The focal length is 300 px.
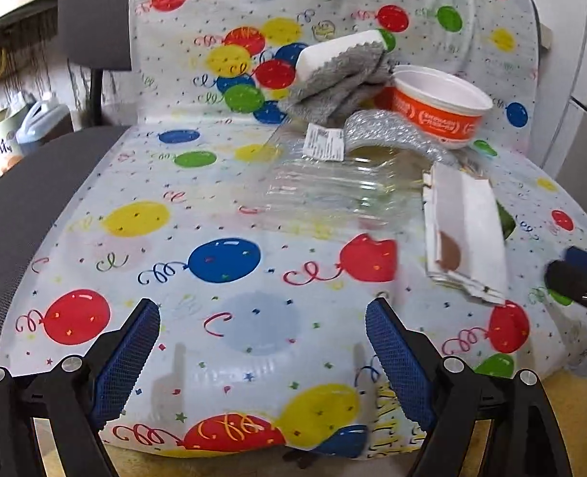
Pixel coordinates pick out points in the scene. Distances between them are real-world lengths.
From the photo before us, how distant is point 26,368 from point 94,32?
0.415m

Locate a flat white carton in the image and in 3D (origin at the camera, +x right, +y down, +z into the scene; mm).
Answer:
(466,228), at (135, -6, 203)

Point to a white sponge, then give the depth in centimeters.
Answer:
(333, 52), 26.7 centimeters

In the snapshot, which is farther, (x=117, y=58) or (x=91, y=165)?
(x=117, y=58)

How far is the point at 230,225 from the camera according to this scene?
0.206 meters

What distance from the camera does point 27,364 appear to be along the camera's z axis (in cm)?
10.7

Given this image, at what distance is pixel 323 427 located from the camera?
0.133 m

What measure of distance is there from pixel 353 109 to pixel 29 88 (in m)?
1.156

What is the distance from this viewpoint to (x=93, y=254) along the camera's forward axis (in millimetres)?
173

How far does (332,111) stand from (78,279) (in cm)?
28.9

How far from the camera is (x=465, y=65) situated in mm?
348

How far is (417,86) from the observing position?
1.189ft

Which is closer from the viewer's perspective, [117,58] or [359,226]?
[359,226]

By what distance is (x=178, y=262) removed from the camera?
7.03 inches

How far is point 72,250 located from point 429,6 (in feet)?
1.672

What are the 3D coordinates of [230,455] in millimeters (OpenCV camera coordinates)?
(-29, 114, 122)

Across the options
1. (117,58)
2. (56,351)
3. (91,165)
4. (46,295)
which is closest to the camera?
(56,351)

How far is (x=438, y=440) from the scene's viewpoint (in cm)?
4.9

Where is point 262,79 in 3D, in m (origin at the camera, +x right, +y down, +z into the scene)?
(-0.036, -0.204, 0.340)

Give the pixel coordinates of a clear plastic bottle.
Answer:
(336, 190)

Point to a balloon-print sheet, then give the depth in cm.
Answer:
(181,165), 26.8 cm
